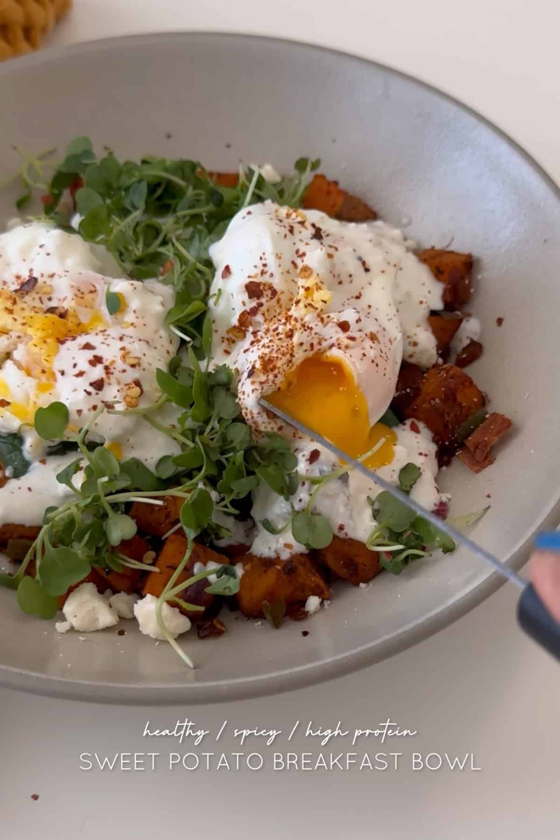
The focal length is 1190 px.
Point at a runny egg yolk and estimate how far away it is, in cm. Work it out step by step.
Location: (333, 407)
Edges: (291, 370), (392, 459)
Apparent span = sqrt((392 - 291)^2 + (459 - 370)^2) = 135 px
True span: about 3.5 cm
Depth = focal length * true span / apparent span = 1190 * 3.5 / 135 = 30.9 cm
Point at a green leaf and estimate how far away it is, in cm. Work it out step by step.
Location: (62, 570)
Edges: (41, 582), (84, 557)
Apparent span = sqrt((84 - 41)^2 + (582 - 557)^2) = 50 px
True span: about 1.2 cm
Depth = focal length * true span / apparent span = 1190 * 1.2 / 50 = 28.6 cm
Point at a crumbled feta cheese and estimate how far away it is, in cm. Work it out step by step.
Location: (166, 614)
Edges: (134, 609), (189, 629)
Apparent span = sqrt((189 - 134)^2 + (629 - 609)^2) = 59 px
True span: about 1.4 cm
Depth = focal length * true span / apparent span = 1190 * 1.4 / 59 = 28.2 cm
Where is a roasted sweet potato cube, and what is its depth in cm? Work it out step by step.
Location: (446, 404)
Edges: (443, 454), (452, 365)
Apparent span = sqrt((452 - 443)^2 + (454 - 365)^2) = 89 px
True span: about 2.5 cm
Depth = focal length * true span / apparent span = 1190 * 2.5 / 89 = 33.4 cm
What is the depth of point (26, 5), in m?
0.401
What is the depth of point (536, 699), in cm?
29.6
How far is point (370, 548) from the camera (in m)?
0.300
